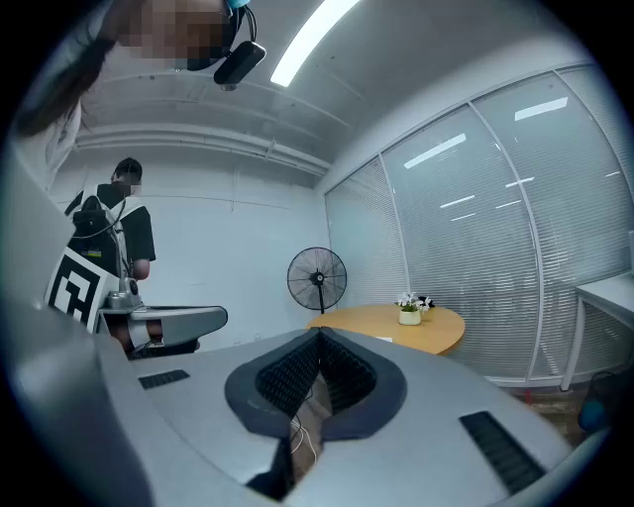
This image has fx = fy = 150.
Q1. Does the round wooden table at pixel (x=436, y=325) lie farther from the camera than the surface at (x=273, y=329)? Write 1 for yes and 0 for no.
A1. 0

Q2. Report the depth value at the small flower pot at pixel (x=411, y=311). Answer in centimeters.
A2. I'd say 72.5 centimeters.

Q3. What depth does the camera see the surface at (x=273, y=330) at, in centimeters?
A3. I'd estimate 177.9 centimeters.

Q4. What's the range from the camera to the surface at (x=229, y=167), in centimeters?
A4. Roughly 182.9 centimeters from the viewpoint.

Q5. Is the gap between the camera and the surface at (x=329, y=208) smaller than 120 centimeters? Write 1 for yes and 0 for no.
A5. 0

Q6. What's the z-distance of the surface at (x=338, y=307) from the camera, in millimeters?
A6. 2065 millimeters from the camera.

